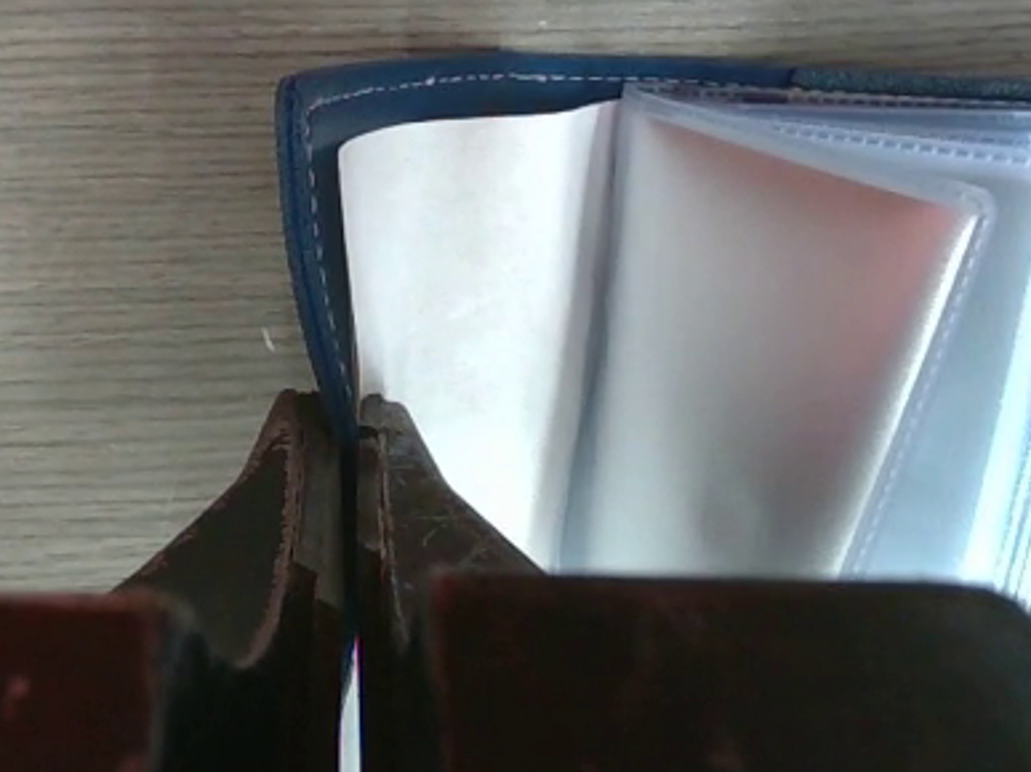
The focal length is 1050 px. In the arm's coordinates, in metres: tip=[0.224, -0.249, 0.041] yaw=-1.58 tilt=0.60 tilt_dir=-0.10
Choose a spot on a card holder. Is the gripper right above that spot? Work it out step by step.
Card holder: at (931, 153)
Going straight down, the gripper lands at: (334, 362)
Offset right in the picture ≈ 0.082 m
Offset up in the picture ≈ 0.039 m
Picture right, in the arm's axes = (cos(yaw), sin(yaw)) = (cos(-1.58), sin(-1.58)) = (-0.009, -1.000)
Picture up, in the arm's axes = (-sin(yaw), cos(yaw)) = (1.000, -0.009)
Move = offset right * picture right + offset up * picture up = 0.082 * (-0.009, -1.000) + 0.039 * (1.000, -0.009) = (0.038, -0.082) m
Goal = tip + move = (0.224, -0.249) + (0.038, -0.082) = (0.262, -0.331) m
Length of the move = sqrt(0.038^2 + (-0.082)^2) = 0.090 m
Lined up (within 0.02 m)? 0.090 >= 0.02, so no
